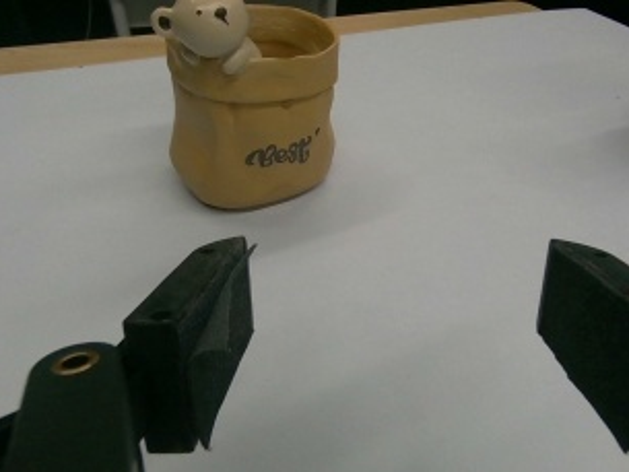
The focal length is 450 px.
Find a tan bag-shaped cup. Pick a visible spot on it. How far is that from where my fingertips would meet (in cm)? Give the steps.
Where the fingertips would meet: pixel (391, 277), depth ≈ 11.4 cm
Tan bag-shaped cup: pixel (256, 124), depth ≈ 19.9 cm
Ahead = object depth - fingertip depth = 19.9 - 11.4 = 8.5 cm
Right of the fingertips ≈ -5.2 cm
Down from the fingertips ≈ -6.2 cm
Straight-line distance = sqrt(ahead^2 + right^2 + down^2) = sqrt(8.5^2 + (-5.2)^2 + (-6.2)^2) = 11.7 cm
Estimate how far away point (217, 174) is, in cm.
21.1
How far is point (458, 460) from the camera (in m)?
0.15
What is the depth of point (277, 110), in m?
0.20
